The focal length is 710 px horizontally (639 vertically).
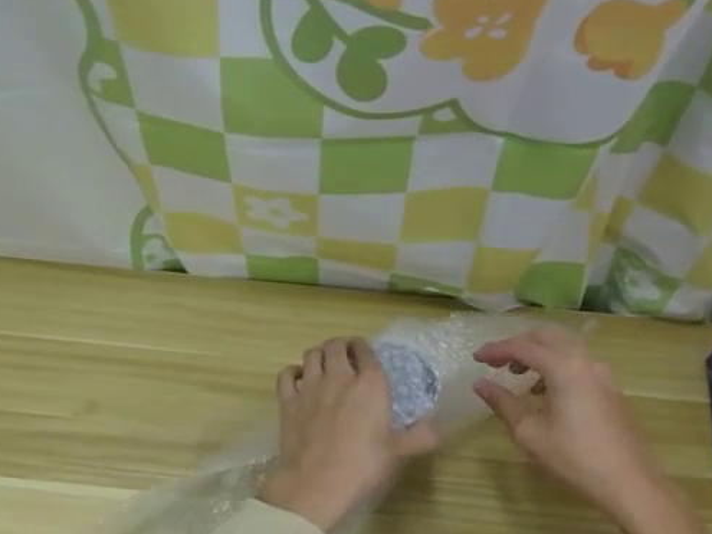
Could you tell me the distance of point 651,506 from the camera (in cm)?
42.7

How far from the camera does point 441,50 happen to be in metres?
0.448

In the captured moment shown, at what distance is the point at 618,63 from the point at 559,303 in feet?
1.165

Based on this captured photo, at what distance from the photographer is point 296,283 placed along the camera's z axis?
0.749 metres

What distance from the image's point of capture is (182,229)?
26.26 inches

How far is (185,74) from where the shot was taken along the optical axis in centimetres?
47.2

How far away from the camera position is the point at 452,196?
0.593 meters

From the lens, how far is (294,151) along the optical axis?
0.535 m

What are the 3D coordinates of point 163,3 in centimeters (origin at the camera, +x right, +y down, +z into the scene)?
(-12.3, -18.6, 42.8)

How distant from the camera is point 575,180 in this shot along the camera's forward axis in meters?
0.583

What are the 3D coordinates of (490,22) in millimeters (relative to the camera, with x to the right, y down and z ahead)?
(86, -173, 438)

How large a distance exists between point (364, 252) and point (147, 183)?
0.717 feet

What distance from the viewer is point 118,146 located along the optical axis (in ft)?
1.882

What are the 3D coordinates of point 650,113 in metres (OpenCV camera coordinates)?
(0.251, -0.145, 0.597)

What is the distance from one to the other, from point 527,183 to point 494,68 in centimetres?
14.1

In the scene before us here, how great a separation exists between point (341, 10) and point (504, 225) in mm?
272
